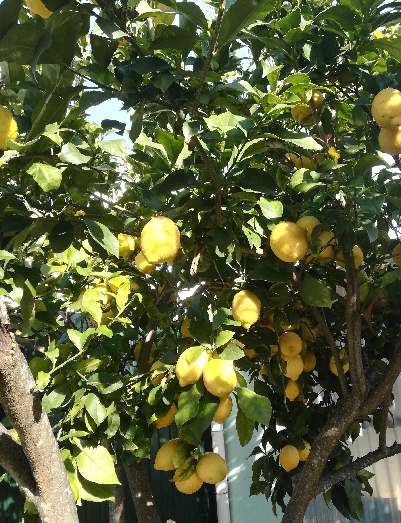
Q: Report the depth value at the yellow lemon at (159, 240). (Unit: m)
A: About 1.095 metres.
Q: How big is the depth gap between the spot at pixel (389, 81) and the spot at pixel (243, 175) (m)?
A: About 0.174 metres.
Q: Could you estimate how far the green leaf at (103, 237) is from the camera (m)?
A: About 1.096 metres.
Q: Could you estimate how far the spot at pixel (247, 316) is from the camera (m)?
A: About 1.236 metres.
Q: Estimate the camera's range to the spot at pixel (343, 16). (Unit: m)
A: About 1.171 metres.
